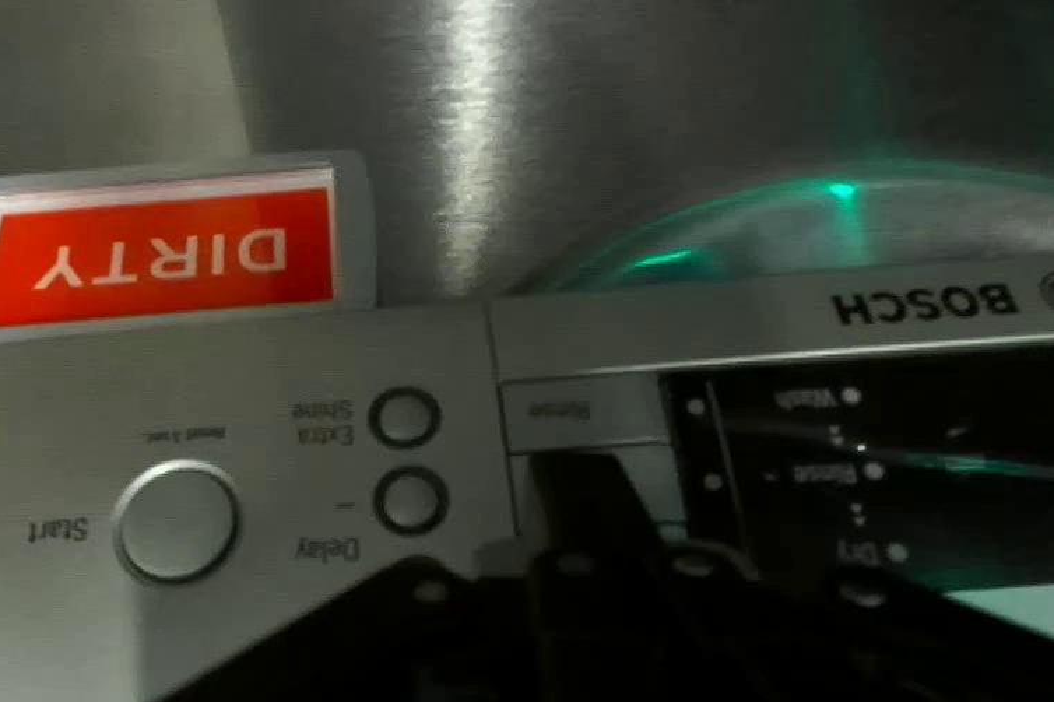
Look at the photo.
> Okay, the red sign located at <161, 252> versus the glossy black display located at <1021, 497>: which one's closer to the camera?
the glossy black display
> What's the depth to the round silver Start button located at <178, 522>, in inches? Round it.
7 inches
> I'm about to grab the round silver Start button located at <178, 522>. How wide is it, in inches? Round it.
1 inch
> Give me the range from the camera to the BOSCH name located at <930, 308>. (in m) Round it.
0.19 meters
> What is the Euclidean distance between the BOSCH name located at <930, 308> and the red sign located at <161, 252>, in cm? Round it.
16 centimeters
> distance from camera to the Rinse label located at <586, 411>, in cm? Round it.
19 centimeters
